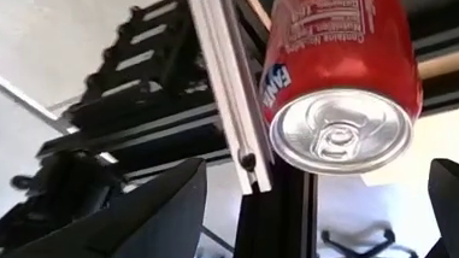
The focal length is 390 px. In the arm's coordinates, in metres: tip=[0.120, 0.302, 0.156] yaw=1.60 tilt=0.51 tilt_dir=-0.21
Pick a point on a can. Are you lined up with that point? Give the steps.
Can: at (340, 77)
Going straight down, the gripper lands at: (328, 59)
Gap right in the image ~ 0.005 m
Gap up in the image ~ -0.002 m
Image right, in the arm's axes = (cos(yaw), sin(yaw)) = (cos(1.60), sin(1.60)) = (-0.029, 1.000)
Image up, in the arm's axes = (-sin(yaw), cos(yaw)) = (-1.000, -0.029)
Move = gap right * image right + gap up * image up = 0.005 * (-0.029, 1.000) + (-0.002) * (-1.000, -0.029) = (0.002, 0.005) m
New position = tip + move = (0.120, 0.302) + (0.002, 0.005) = (0.122, 0.307) m
Length of the move = sqrt(0.002**2 + 0.005**2) = 0.005 m
Lined up (within 0.02 m)? 0.005 < 0.02, so yes
